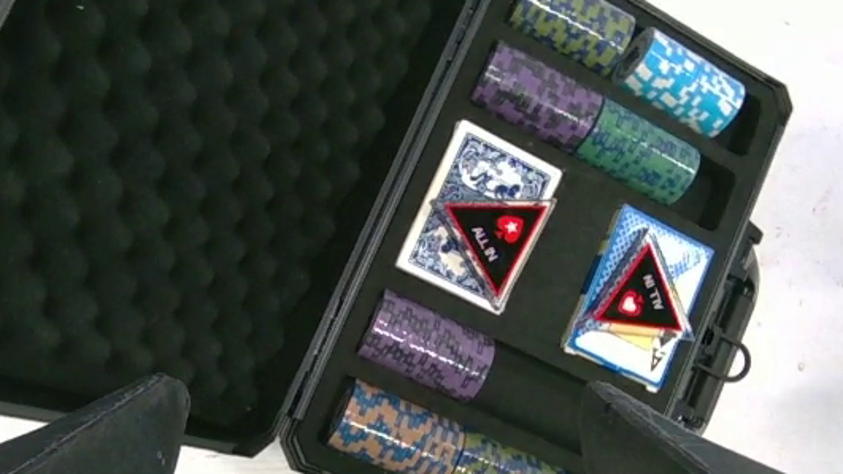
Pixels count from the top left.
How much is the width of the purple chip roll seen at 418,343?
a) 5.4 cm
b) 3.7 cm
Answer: b) 3.7 cm
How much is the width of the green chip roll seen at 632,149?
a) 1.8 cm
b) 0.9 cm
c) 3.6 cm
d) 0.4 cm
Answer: c) 3.6 cm
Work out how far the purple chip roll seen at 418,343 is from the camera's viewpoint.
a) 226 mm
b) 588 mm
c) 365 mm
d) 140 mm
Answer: c) 365 mm
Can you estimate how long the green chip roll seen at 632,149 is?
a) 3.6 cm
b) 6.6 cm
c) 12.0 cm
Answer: b) 6.6 cm
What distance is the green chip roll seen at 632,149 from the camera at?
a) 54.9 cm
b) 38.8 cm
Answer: b) 38.8 cm
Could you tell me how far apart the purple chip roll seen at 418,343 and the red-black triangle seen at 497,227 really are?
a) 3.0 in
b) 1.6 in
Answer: a) 3.0 in
